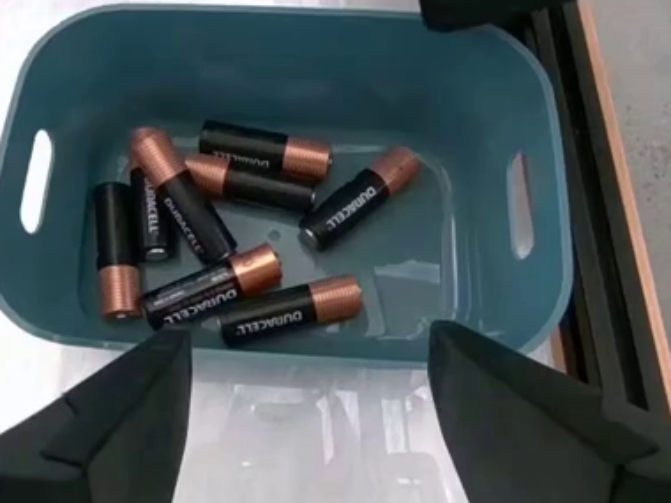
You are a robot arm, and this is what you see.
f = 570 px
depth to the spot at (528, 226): 7.4 in
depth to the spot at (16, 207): 6.2 in
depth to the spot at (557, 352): 8.5 in
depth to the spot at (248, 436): 7.7 in
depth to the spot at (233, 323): 7.5 in
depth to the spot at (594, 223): 8.9 in
